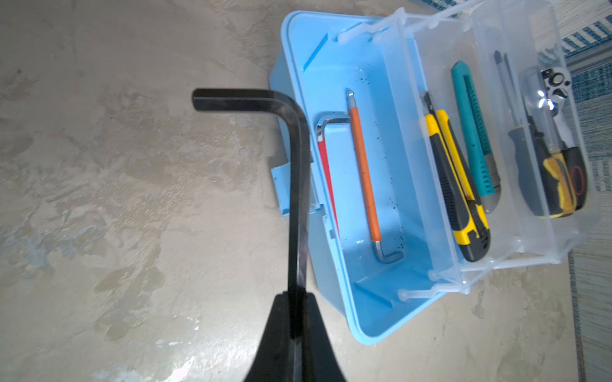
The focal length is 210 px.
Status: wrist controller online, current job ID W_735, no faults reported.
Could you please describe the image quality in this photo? Bright, slightly soft and hazy
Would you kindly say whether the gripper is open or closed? The gripper is closed around the item it is holding.
Estimate, in the real 3D scene, the distance from the black L-shaped hex key at (x=295, y=198) to the yellow-and-black utility knife at (x=453, y=185). Roughly is fine. Approx. 7 in.
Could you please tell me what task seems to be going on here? Sorting tools with a toolbox
From where this photo was taken, how far away is the surface at (x=157, y=250)? Roughly is fine. Approx. 8 in.
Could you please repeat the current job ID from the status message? The current job ID is W_735.
Depth ordering question: the teal knife at (x=473, y=132) in front of the black L-shaped hex key at (x=295, y=198) relative to the camera? Yes or no? No.
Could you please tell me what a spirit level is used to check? Whether a surface is level or plumb
